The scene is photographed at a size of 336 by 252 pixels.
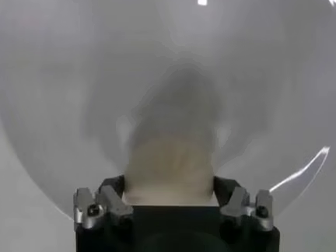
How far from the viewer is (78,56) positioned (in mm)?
226

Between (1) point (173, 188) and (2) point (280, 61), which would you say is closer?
(1) point (173, 188)

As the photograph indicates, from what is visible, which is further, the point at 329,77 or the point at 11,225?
the point at 329,77

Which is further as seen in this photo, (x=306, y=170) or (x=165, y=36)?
(x=306, y=170)

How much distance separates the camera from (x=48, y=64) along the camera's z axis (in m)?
0.220

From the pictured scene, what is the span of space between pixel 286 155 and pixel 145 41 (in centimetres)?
17.5

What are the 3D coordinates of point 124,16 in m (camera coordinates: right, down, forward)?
(-0.040, -0.099, 0.229)

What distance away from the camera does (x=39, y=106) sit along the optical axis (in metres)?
0.220

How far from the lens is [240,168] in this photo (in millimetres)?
254

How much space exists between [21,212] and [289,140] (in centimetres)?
26.3

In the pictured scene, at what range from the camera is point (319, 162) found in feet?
0.849

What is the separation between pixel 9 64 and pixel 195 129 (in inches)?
6.78

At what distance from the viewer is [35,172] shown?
22.5cm

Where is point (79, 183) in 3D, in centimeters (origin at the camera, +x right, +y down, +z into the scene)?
(-8.1, 5.3, 23.1)

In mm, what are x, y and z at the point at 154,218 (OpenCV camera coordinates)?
(-8, 54, 150)

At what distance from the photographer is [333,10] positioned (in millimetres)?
246

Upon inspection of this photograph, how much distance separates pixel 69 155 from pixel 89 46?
0.327ft

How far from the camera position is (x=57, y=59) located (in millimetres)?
222

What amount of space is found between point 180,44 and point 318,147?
169 mm

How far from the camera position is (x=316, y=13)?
0.245 meters

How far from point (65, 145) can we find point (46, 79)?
0.201 ft
